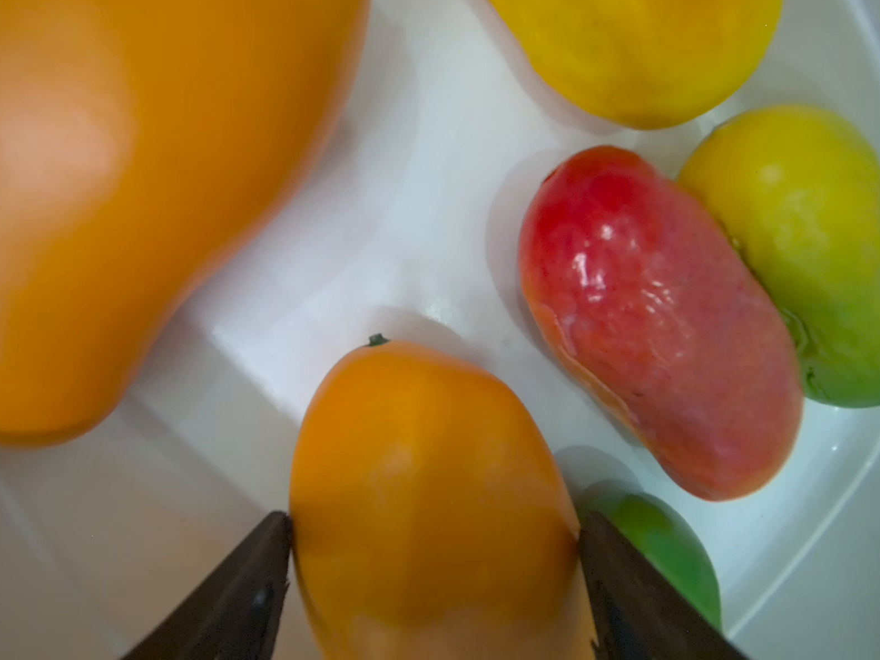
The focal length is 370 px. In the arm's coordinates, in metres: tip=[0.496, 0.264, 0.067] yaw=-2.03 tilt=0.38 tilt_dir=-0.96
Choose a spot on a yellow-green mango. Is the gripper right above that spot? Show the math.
Yellow-green mango: pixel (815, 252)
Where the gripper would land: (437, 532)
Offset right in the picture ≈ 0.107 m
Offset up in the picture ≈ 0.068 m
Picture right, in the arm's axes = (cos(yaw), sin(yaw)) = (cos(-2.03), sin(-2.03)) = (-0.443, -0.896)
Picture up, in the arm's axes = (-sin(yaw), cos(yaw)) = (0.896, -0.443)
Move = offset right × picture right + offset up × picture up = 0.107 × (-0.443, -0.896) + 0.068 × (0.896, -0.443) = (0.014, -0.126) m
Target = tip + move = (0.496, 0.264) + (0.014, -0.126) = (0.510, 0.138) m
Distance to move = √(0.014² + (-0.126)²) = 0.127 m
Lined up (within 0.02 m)? 0.127 ≥ 0.02, so no
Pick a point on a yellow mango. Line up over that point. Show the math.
Yellow mango: pixel (634, 43)
Where the gripper would land: (437, 532)
Offset right in the picture ≈ 0.050 m
Offset up in the picture ≈ 0.115 m
Picture right, in the arm's axes = (cos(yaw), sin(yaw)) = (cos(-2.03), sin(-2.03)) = (-0.443, -0.896)
Picture up, in the arm's axes = (-sin(yaw), cos(yaw)) = (0.896, -0.443)
Move = offset right × picture right + offset up × picture up = 0.050 × (-0.443, -0.896) + 0.115 × (0.896, -0.443) = (0.081, -0.096) m
Target = tip + move = (0.496, 0.264) + (0.081, -0.096) = (0.577, 0.168) m
Distance to move = √(0.081² + (-0.096)²) = 0.126 m
Already lined up (within 0.02 m)? 0.126 ≥ 0.02, so no
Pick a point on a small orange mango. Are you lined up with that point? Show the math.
Small orange mango: pixel (420, 444)
Where the gripper would land: (437, 532)
Offset right in the picture ≈ -0.006 m
Offset up in the picture ≈ 0.026 m
Picture right, in the arm's axes = (cos(yaw), sin(yaw)) = (cos(-2.03), sin(-2.03)) = (-0.443, -0.896)
Picture up, in the arm's axes = (-sin(yaw), cos(yaw)) = (0.896, -0.443)
Move = offset right × picture right + offset up × picture up = -0.006 × (-0.443, -0.896) + 0.026 × (0.896, -0.443) = (0.026, -0.006) m
Target = tip + move = (0.496, 0.264) + (0.026, -0.006) = (0.522, 0.258) m
Distance to move = √(0.026² + (-0.006)²) = 0.027 m
Lined up (within 0.02 m)? 0.027 ≥ 0.02, so no
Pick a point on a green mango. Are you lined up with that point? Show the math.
Green mango: pixel (665, 547)
Where the gripper would land: (437, 532)
Offset right in the picture ≈ 0.075 m
Offset up in the picture ≈ -0.020 m
Picture right, in the arm's axes = (cos(yaw), sin(yaw)) = (cos(-2.03), sin(-2.03)) = (-0.443, -0.896)
Picture up, in the arm's axes = (-sin(yaw), cos(yaw)) = (0.896, -0.443)
Move = offset right × picture right + offset up × picture up = 0.075 × (-0.443, -0.896) + (-0.020) × (0.896, -0.443) = (-0.051, -0.058) m
Target = tip + move = (0.496, 0.264) + (-0.051, -0.058) = (0.445, 0.206) m
Distance to move = √((-0.051)² + (-0.058)²) = 0.077 m
Lined up (within 0.02 m)? 0.077 ≥ 0.02, so no
